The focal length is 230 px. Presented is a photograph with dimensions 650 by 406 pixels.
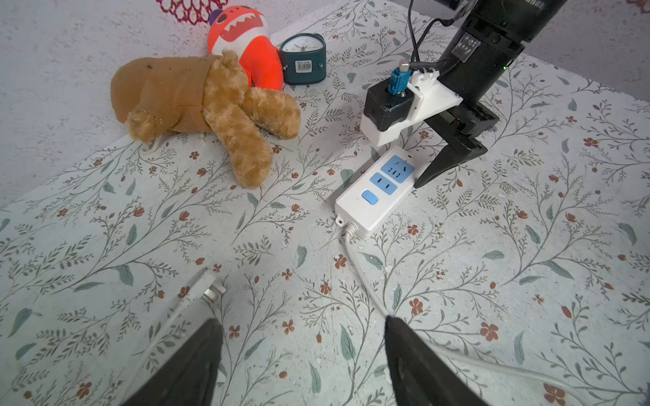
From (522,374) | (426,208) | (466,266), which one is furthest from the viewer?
(426,208)

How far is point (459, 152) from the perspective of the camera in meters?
0.249

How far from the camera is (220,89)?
12.62 inches

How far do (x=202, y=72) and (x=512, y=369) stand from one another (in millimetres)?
482

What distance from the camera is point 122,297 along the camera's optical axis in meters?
0.289

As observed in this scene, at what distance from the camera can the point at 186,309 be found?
273mm

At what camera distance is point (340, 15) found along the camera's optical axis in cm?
55.3

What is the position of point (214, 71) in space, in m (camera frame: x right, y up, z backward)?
(-0.132, 0.168, -0.318)

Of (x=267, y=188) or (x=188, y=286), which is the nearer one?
(x=188, y=286)

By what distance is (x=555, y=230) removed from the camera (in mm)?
284

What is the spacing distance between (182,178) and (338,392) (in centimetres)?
34.4

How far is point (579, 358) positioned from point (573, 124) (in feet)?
1.051

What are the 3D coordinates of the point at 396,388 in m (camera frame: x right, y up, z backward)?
(0.034, -0.068, -0.088)

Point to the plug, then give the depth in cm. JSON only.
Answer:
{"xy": [208, 287], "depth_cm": 26.6}

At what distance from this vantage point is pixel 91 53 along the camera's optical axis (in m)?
0.353

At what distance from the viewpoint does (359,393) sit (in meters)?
0.227

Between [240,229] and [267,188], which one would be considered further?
[267,188]

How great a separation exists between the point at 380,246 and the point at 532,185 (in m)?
0.231
